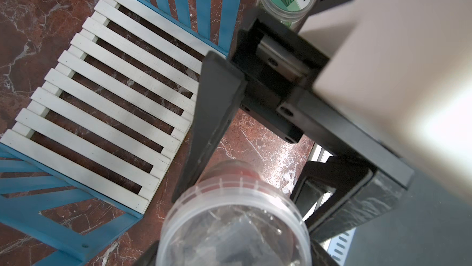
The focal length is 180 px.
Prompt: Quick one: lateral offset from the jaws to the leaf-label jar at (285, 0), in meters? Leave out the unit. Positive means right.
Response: 0.075

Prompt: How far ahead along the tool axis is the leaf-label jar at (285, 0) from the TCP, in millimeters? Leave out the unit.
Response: 262

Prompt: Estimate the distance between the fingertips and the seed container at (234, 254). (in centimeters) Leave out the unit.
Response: 1.3

